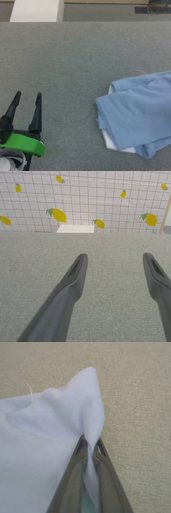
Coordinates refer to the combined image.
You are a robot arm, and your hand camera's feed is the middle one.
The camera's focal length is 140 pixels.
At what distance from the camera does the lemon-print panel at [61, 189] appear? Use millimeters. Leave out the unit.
793
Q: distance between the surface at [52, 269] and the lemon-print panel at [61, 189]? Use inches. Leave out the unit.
25.4
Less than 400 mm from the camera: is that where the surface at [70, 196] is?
No.
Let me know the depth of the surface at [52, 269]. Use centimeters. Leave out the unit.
29.2
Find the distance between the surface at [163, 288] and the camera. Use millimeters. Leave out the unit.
70
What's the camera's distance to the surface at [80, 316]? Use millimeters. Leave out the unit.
211
